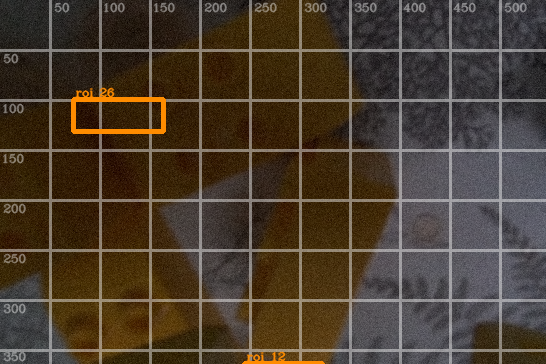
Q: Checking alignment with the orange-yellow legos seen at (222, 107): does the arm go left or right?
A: My answer: left.
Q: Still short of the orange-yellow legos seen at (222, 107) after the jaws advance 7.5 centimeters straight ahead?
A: No.
